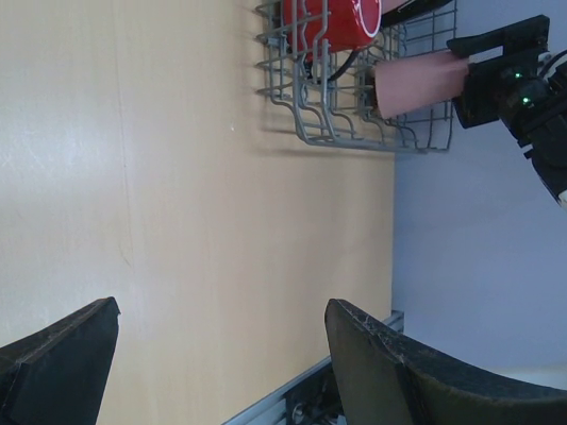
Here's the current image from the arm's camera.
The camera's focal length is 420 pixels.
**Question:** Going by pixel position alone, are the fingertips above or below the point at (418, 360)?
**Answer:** Above.

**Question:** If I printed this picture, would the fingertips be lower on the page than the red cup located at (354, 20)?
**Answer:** Yes.

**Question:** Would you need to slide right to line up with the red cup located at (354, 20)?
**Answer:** Yes.

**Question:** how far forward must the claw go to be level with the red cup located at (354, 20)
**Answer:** Approx. 0.394 meters.

